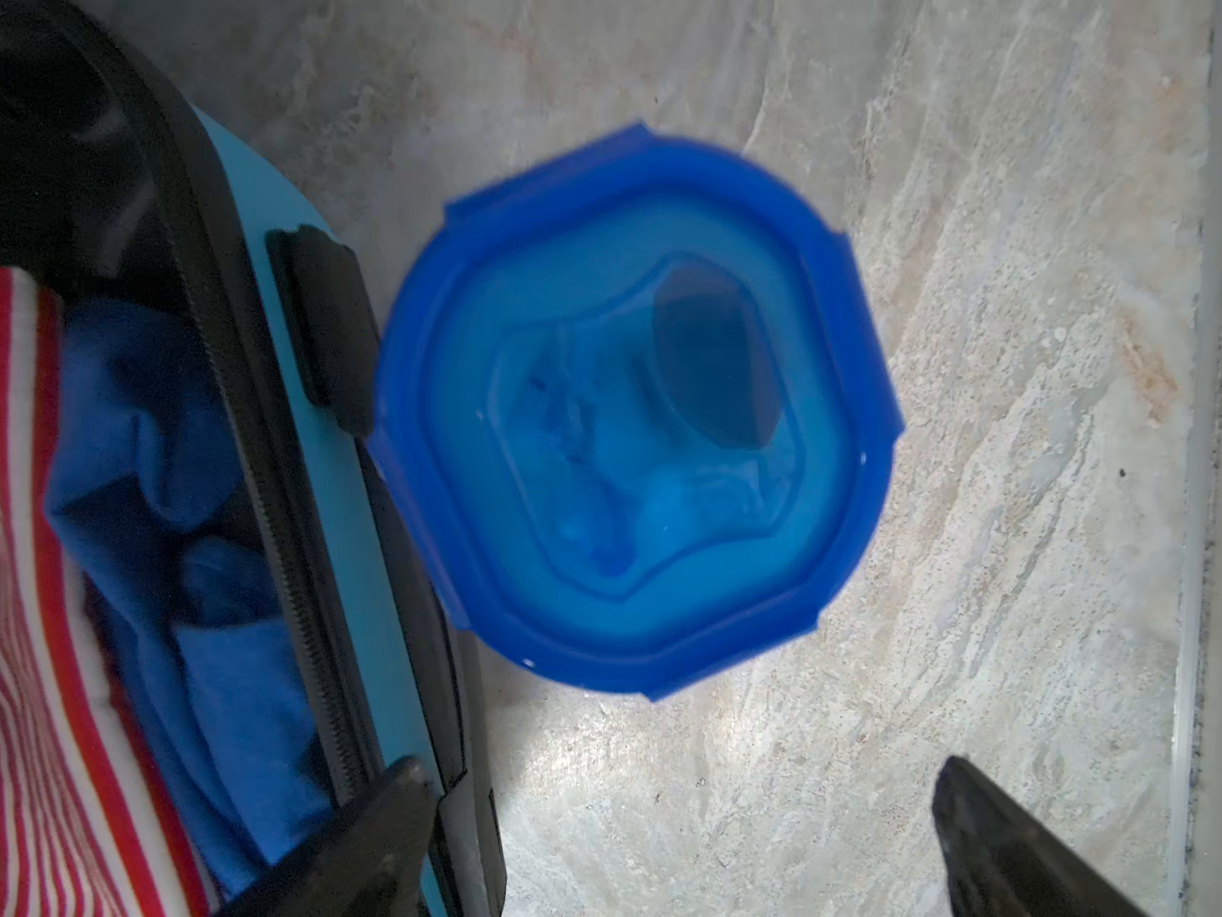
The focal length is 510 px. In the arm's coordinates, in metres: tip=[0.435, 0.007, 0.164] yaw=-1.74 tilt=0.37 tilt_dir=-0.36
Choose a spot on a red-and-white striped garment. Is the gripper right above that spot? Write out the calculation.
Red-and-white striped garment: pixel (72, 829)
Where the gripper would land: (642, 571)
Offset right in the picture: about -0.177 m
Offset up in the picture: about -0.051 m
Picture right, in the arm's axes = (cos(yaw), sin(yaw)) = (cos(-1.74), sin(-1.74)) = (-0.168, -0.986)
Picture up, in the arm's axes = (-sin(yaw), cos(yaw)) = (0.986, -0.168)
Move = offset right * picture right + offset up * picture up = -0.177 * (-0.168, -0.986) + (-0.051) * (0.986, -0.168) = (-0.021, 0.183) m
New position = tip + move = (0.435, 0.007) + (-0.021, 0.183) = (0.414, 0.190) m
Distance to move = sqrt((-0.021)^2 + 0.183^2) = 0.184 m
Lined up (within 0.02 m)? 0.184 >= 0.02, so no
